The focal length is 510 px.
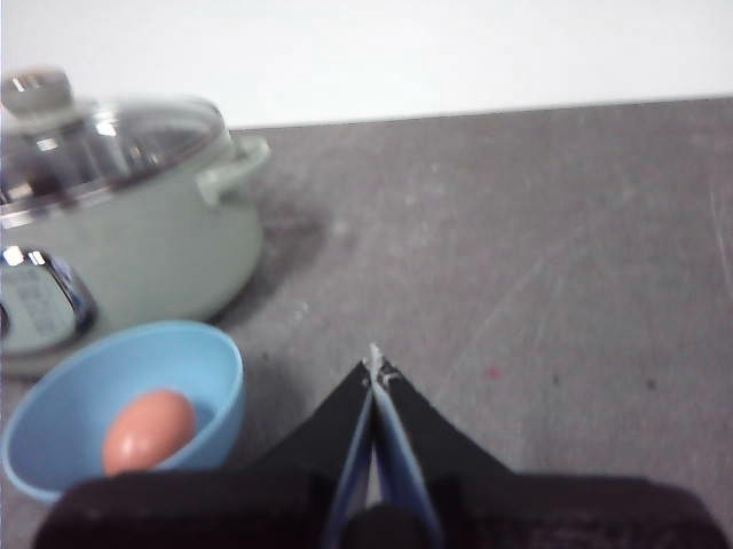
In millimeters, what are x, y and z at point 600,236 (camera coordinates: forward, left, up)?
(436, -189, 31)

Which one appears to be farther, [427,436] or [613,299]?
[613,299]

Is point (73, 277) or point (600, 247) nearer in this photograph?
point (73, 277)

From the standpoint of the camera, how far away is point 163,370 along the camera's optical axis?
1.070 ft

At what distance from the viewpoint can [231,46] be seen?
2.534 ft

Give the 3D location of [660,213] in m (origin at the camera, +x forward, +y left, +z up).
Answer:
(0.452, -0.248, 0.052)

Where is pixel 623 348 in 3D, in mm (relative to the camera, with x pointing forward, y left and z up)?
(328, -156, -48)

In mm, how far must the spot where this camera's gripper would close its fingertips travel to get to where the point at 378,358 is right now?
4

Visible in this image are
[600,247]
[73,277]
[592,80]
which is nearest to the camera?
[73,277]

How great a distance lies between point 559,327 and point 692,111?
45.3 cm

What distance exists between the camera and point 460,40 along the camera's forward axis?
70.4 cm

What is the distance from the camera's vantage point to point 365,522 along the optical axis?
0.075 meters

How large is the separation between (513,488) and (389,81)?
76.1 centimetres

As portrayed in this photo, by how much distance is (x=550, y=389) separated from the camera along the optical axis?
0.309m

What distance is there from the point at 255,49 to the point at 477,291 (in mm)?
568

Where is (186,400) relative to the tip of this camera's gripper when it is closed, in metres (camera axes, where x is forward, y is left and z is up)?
(0.165, 0.109, -0.048)

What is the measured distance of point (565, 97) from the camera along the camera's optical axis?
0.714m

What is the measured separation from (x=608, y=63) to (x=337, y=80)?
1.225ft

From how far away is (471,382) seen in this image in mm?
322

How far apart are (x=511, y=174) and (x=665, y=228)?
6.76 inches

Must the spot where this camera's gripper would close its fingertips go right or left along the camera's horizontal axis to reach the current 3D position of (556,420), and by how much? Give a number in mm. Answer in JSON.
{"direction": "right", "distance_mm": 101}

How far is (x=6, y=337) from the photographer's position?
0.315 meters

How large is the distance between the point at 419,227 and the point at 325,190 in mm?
148

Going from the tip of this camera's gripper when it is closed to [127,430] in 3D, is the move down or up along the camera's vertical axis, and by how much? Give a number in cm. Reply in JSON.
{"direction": "down", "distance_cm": 5.8}

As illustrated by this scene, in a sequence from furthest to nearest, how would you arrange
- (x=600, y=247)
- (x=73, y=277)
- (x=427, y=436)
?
1. (x=600, y=247)
2. (x=73, y=277)
3. (x=427, y=436)

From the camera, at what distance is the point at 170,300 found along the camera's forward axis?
350mm

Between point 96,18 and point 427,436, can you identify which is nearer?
point 427,436
